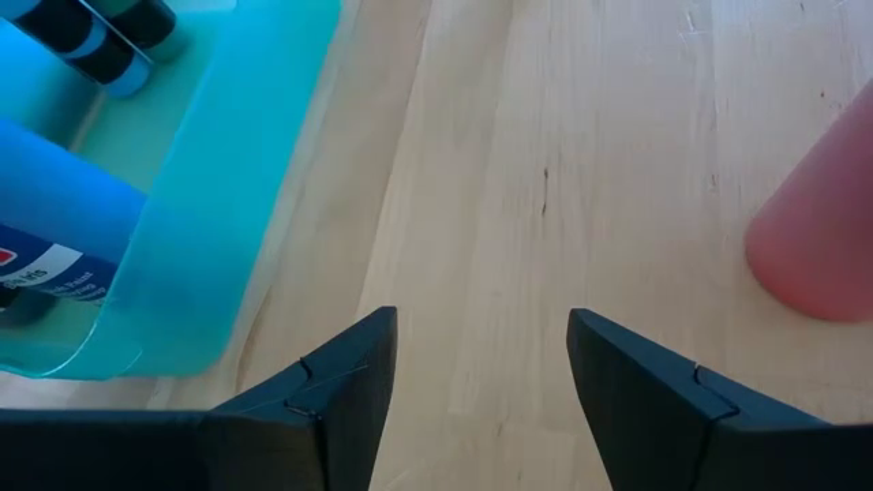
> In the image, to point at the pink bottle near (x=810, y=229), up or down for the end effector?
up
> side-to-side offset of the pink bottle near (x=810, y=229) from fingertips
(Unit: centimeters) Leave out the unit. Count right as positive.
+9.4
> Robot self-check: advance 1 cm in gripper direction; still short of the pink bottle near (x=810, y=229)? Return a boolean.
True
